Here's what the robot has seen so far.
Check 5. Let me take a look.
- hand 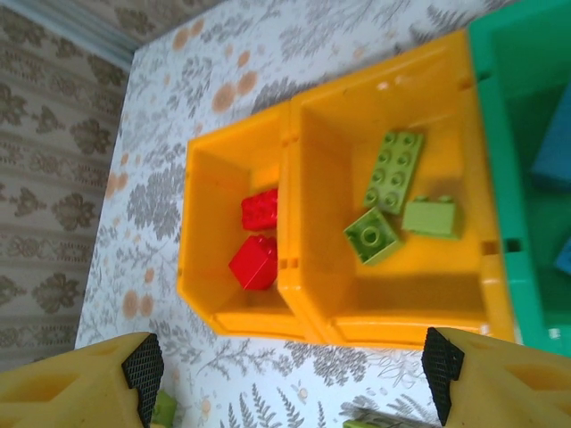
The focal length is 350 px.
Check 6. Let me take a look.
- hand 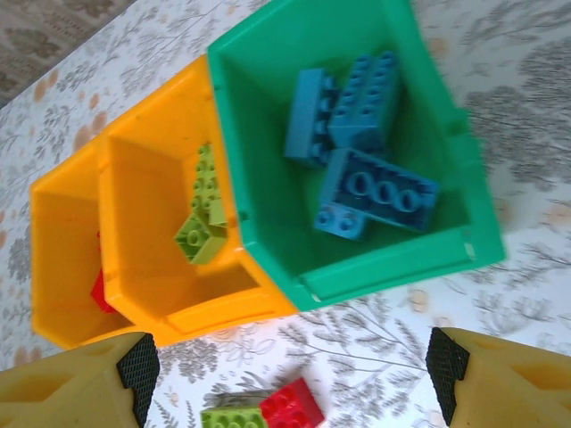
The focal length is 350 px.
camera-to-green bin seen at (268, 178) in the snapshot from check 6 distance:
22.1 cm
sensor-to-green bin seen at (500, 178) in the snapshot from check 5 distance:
16.3 cm
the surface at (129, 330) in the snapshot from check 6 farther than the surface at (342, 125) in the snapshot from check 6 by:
7.4 cm
